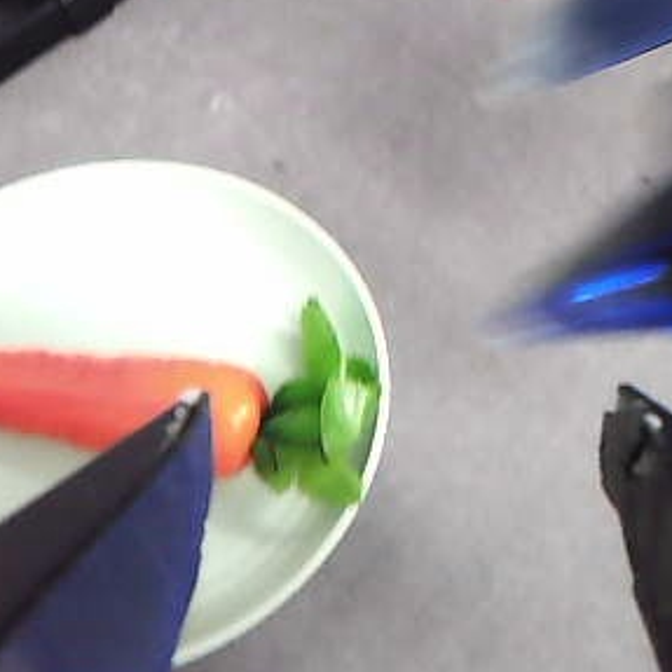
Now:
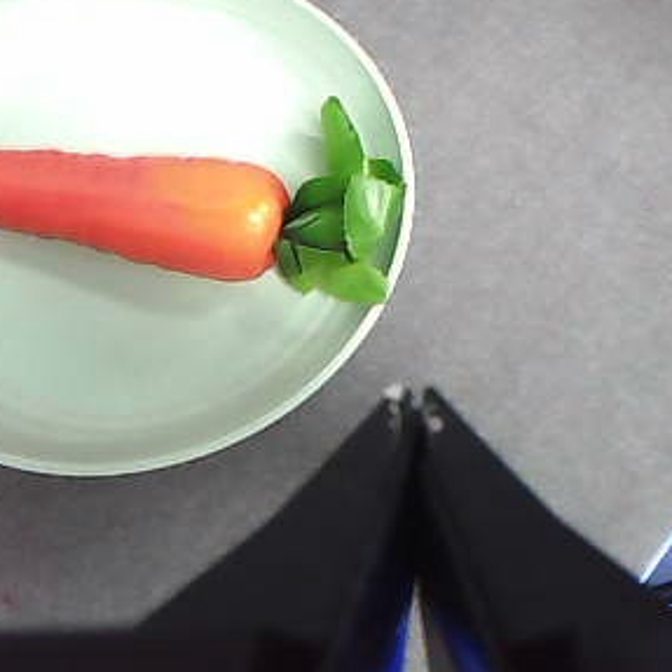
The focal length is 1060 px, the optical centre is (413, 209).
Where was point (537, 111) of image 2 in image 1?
[509, 309]
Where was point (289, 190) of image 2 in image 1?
[268, 390]
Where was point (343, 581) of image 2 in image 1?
on the gripper
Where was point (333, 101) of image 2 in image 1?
[312, 301]
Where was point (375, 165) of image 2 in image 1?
[352, 366]
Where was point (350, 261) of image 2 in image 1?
[324, 461]
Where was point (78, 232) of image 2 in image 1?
[60, 433]
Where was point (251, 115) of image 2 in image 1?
[234, 314]
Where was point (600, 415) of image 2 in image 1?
[574, 619]
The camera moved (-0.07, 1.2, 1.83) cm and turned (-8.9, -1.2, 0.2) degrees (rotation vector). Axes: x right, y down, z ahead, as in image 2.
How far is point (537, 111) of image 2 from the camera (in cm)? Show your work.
Same point in image 1: (509, 309)
Lens distortion: small
Without the rotation = (509, 309) rotated by (8.9, 1.2, -0.2) degrees = (531, 144)
Disparity in y = 144 - 111 = 33 px
Pixels from centre = 144 - 209 = -65 px
Depth = (focal length * move down - pixels from centre * move ahead) / disparity = (1060 * 1.2 - (-65) * 1.83) / 33 = (1272 - (-118.95)) / 33 = 1390.95 / 33 = 42.1 cm
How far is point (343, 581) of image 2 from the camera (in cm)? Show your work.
Same point in image 1: it moves with the camera, so can't triangulate
Estimated depth: about 8.5 cm
